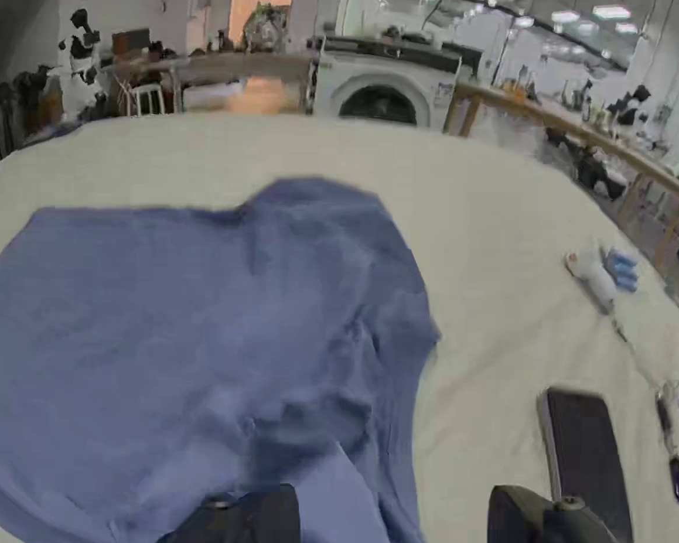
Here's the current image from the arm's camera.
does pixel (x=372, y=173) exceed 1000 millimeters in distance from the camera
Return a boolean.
False

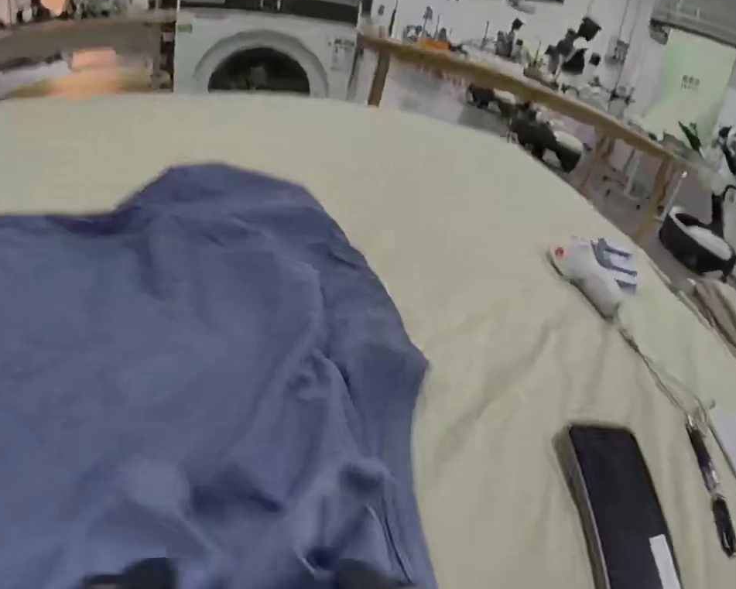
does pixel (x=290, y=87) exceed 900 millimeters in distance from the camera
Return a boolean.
True

